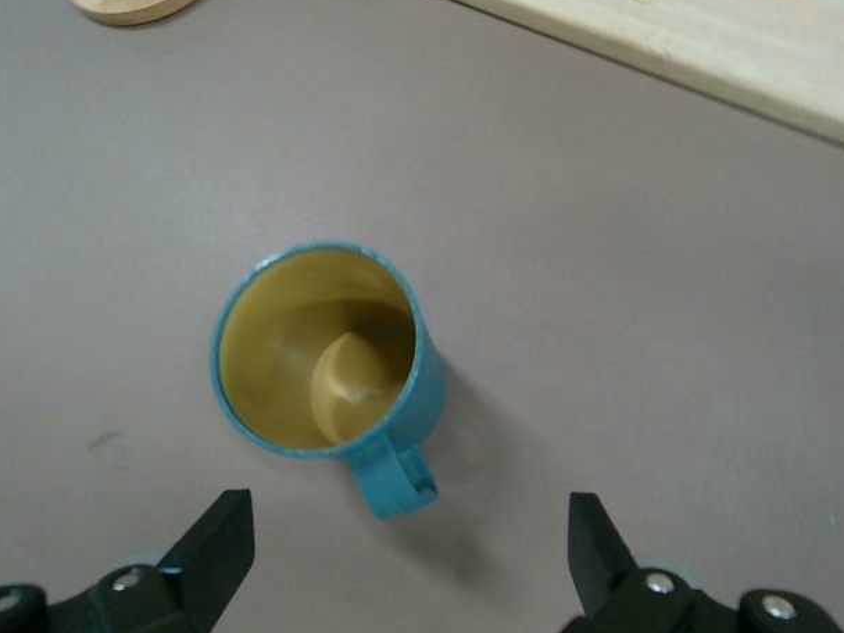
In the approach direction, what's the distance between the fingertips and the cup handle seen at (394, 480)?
Approx. 2.8 centimeters
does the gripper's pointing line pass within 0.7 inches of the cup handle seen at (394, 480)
Yes
